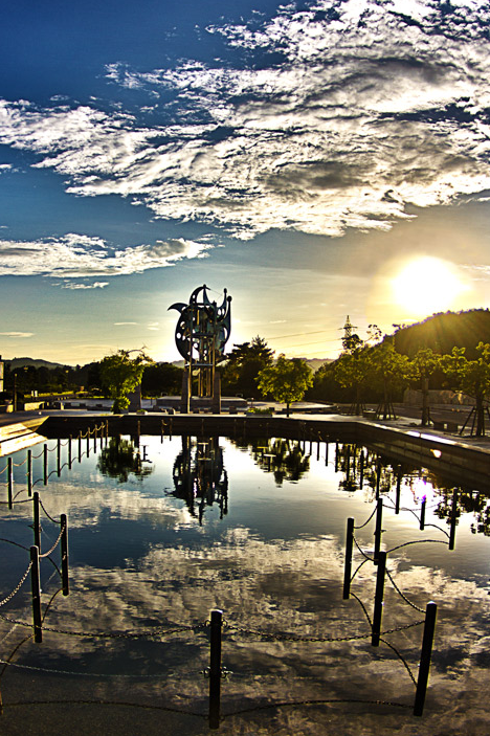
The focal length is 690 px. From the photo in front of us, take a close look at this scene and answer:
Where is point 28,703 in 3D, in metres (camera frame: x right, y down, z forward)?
(-2.27, 3.52, 7.06)

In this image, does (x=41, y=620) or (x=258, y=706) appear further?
(x=41, y=620)

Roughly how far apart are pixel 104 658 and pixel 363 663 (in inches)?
127

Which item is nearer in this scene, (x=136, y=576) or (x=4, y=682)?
(x=4, y=682)

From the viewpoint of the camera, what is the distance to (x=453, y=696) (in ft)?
25.0

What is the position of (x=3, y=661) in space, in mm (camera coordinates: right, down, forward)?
(-2911, 3543, 8108)

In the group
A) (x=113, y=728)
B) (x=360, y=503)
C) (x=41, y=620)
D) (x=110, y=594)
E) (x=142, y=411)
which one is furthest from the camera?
(x=142, y=411)

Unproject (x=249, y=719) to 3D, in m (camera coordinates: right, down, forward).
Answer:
(0.04, 3.57, 6.91)

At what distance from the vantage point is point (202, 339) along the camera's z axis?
56707mm

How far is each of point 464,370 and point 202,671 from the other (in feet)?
113

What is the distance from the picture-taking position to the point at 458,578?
12866 millimetres

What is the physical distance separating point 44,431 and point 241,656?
39.4 metres

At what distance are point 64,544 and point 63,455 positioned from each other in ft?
76.0

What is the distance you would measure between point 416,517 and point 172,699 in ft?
42.0

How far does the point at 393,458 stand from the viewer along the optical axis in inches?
1415

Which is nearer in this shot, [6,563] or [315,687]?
[315,687]

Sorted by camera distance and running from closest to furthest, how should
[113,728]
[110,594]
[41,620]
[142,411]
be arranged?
[113,728]
[41,620]
[110,594]
[142,411]

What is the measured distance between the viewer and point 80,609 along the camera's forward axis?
10151mm

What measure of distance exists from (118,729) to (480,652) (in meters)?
4.93

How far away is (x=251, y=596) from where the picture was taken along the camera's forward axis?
1113cm

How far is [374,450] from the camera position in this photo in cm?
3958

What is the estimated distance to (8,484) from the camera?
22664 mm

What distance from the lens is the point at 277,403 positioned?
7443 centimetres
